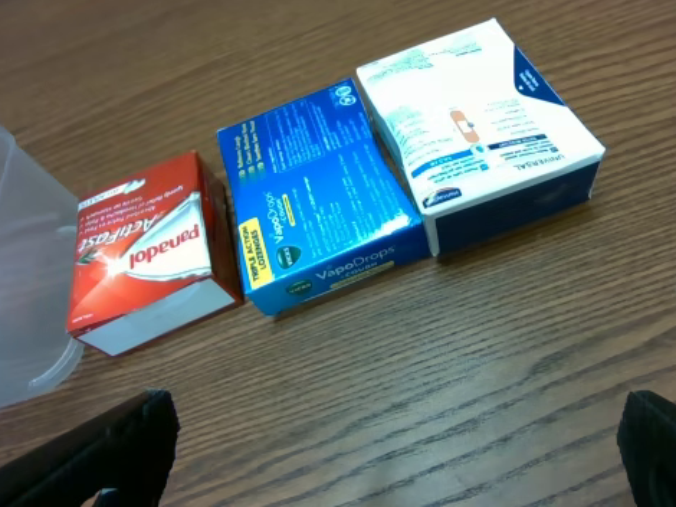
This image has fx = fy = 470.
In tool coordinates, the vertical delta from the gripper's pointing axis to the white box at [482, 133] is 31 mm up.
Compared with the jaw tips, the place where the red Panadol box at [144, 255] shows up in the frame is higher.
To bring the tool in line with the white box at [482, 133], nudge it right.
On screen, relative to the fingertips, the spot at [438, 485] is lower.
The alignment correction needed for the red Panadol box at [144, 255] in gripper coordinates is 118 mm to the left and 25 mm down.
